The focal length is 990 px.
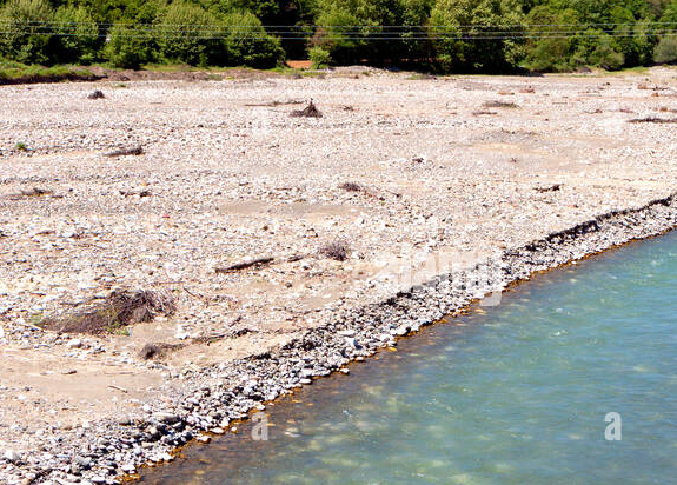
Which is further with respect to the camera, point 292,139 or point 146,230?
point 292,139

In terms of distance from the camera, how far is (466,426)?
16.3m

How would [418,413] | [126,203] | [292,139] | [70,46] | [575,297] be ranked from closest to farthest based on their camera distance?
[418,413]
[575,297]
[126,203]
[292,139]
[70,46]

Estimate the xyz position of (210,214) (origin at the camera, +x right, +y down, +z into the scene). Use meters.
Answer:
(-3.66, -0.76, 29.31)

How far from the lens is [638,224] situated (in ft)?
101

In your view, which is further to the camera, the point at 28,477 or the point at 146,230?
the point at 146,230

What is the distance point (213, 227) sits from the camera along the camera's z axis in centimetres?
2755

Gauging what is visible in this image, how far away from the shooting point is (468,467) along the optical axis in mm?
14833

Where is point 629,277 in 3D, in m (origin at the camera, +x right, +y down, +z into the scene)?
(7.66, 0.90, 25.49)

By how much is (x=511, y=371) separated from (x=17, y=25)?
64.7 m

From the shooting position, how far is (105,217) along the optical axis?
28.7 meters

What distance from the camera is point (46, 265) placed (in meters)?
23.6

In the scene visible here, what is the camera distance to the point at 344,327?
20405mm

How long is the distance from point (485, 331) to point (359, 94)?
164 feet

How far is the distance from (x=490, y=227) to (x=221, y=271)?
891 cm

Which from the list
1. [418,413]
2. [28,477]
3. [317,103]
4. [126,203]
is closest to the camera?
[28,477]

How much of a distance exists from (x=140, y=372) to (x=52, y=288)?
16.6 ft

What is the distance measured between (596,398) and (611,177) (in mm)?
21527

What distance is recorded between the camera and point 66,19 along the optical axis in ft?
259

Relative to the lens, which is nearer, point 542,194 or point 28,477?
point 28,477

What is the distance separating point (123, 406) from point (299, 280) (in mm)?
7504

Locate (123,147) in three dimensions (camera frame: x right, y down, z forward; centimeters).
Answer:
(-856, -373, 4134)

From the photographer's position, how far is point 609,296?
23712 mm
